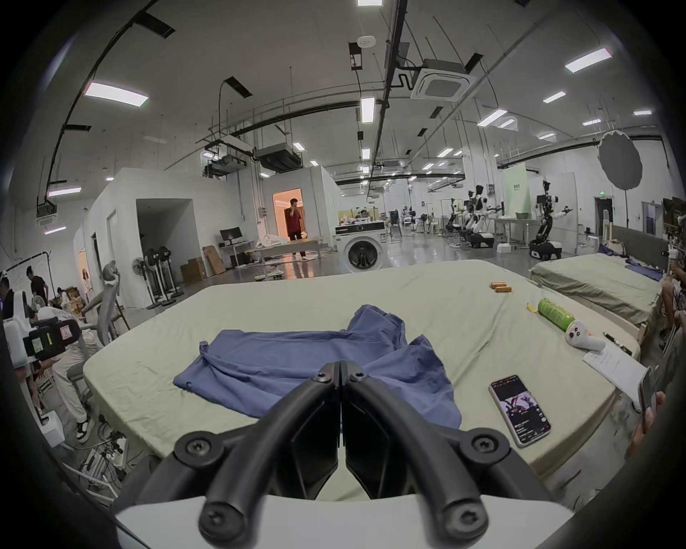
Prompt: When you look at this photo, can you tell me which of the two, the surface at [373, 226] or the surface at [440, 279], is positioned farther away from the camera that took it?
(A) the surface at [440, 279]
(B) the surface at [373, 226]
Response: B

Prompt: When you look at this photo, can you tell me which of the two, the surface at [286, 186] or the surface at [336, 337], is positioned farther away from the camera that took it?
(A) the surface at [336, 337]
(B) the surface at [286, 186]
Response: B

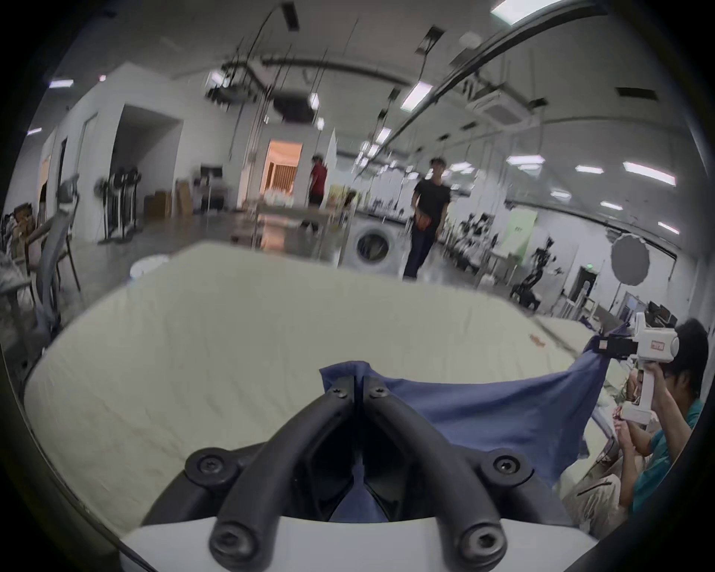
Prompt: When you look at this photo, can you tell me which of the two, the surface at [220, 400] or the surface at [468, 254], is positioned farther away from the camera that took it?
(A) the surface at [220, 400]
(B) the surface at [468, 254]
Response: B

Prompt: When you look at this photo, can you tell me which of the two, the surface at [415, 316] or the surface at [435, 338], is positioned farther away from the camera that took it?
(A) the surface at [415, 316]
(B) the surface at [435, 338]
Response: A

